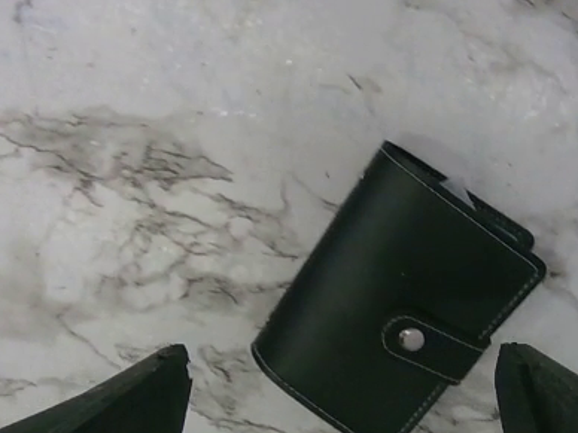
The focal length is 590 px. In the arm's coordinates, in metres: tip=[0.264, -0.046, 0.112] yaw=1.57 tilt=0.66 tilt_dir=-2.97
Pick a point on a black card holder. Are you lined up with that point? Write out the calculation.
Black card holder: pixel (391, 310)
Spot straight below the gripper: (381, 287)
Error right in the image ≈ 0.004 m
Error up in the image ≈ -0.009 m
Image right, in the arm's axes = (cos(yaw), sin(yaw)) = (cos(1.57), sin(1.57)) = (0.001, 1.000)
Image up, in the arm's axes = (-sin(yaw), cos(yaw)) = (-1.000, 0.001)
Move = error right × image right + error up × image up = 0.004 × (0.001, 1.000) + (-0.009) × (-1.000, 0.001) = (0.009, 0.004) m
Goal = tip + move = (0.264, -0.046) + (0.009, 0.004) = (0.273, -0.042) m
Distance to move = √(0.009² + 0.004²) = 0.010 m
Lined up (within 0.02 m)? 0.010 < 0.02, so yes
